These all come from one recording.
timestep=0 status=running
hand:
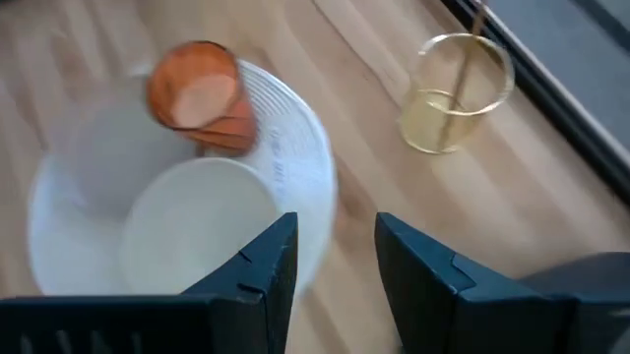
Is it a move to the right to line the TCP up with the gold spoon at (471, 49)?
yes
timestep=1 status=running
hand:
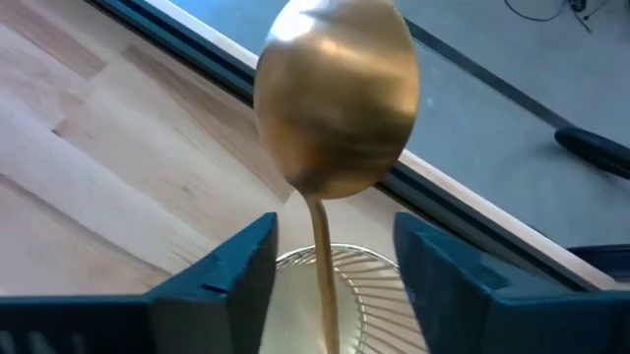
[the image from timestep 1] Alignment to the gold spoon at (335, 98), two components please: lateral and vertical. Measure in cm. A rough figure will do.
Correction is 1 cm to the left and 5 cm up.
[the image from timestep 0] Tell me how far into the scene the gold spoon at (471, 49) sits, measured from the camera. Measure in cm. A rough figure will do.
Depth: 39 cm.
